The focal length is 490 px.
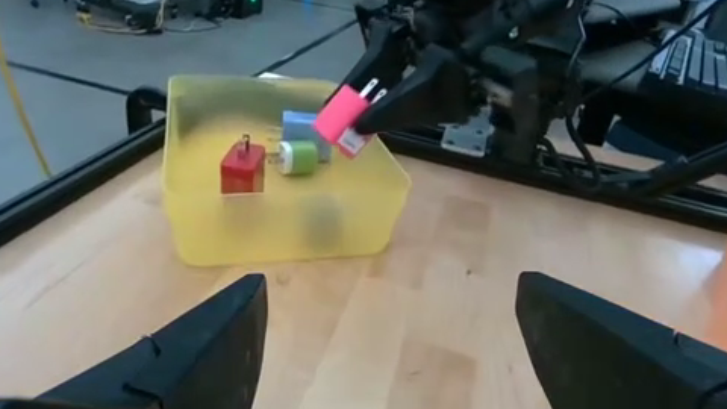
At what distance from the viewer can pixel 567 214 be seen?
511mm

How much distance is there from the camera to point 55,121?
231.3cm

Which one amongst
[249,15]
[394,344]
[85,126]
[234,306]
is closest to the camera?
[234,306]

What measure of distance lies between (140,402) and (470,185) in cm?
50.2

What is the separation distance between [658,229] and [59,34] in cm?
403.6

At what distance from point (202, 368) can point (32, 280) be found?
12.90 inches

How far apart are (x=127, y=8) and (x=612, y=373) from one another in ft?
14.378

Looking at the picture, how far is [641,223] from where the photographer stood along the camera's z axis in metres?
0.513

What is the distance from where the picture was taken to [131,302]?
323 mm

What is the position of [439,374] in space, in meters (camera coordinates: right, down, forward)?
(0.048, 0.107, 0.310)

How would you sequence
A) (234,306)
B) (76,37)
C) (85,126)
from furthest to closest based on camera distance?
(76,37)
(85,126)
(234,306)

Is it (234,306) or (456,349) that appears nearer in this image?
(234,306)

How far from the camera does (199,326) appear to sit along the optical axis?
0.257ft

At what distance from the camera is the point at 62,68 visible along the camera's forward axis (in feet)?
9.427

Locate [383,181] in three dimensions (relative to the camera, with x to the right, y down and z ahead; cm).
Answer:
(1.7, -2.0, 41.9)

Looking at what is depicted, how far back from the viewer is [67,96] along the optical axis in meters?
2.585

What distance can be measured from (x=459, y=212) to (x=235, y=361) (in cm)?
41.5

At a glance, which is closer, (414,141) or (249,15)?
(414,141)

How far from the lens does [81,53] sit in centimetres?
312.1

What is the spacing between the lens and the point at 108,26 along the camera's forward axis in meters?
3.726

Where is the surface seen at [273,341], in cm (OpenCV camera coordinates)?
(-5.8, 8.8, 31.3)

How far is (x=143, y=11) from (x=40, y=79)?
48.21 inches
